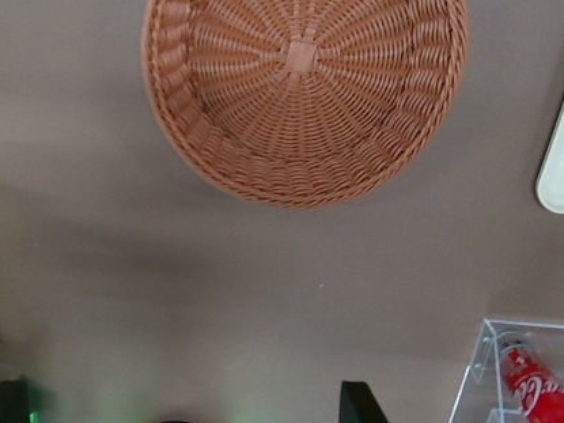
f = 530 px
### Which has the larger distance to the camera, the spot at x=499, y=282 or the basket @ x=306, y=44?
the spot at x=499, y=282

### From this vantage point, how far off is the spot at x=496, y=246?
62.9 centimetres

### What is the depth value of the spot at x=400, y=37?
52.6 centimetres

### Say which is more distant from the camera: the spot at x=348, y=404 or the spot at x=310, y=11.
the spot at x=310, y=11

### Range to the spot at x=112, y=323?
65.8 centimetres

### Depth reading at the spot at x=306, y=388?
70.6 centimetres

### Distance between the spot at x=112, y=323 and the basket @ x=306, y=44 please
41.3 centimetres

